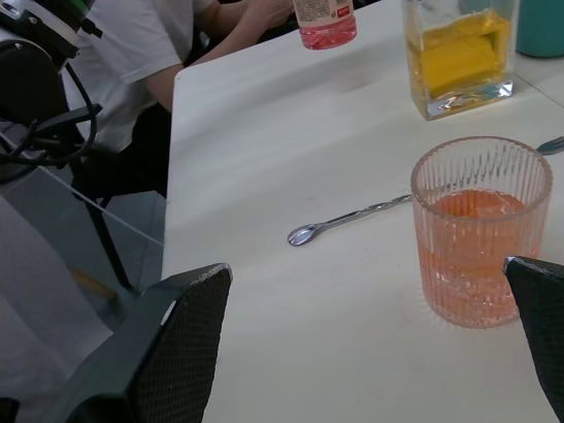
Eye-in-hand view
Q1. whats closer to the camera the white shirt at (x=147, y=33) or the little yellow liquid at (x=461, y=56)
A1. The little yellow liquid.

